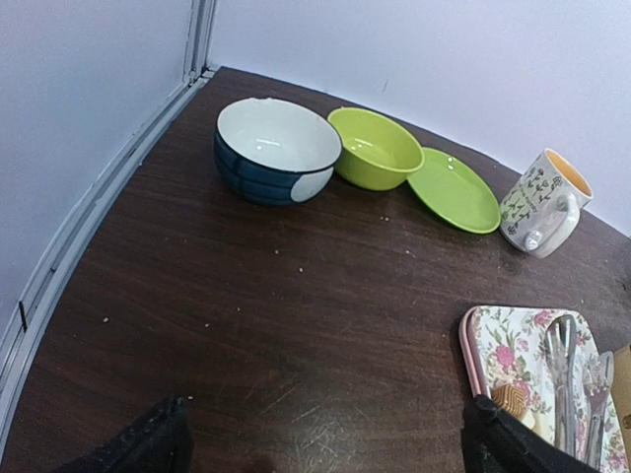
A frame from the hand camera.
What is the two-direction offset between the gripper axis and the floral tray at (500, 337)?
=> right 16.7 cm, down 10.9 cm
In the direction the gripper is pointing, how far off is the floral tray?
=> 15.8 cm
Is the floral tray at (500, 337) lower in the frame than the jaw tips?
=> no
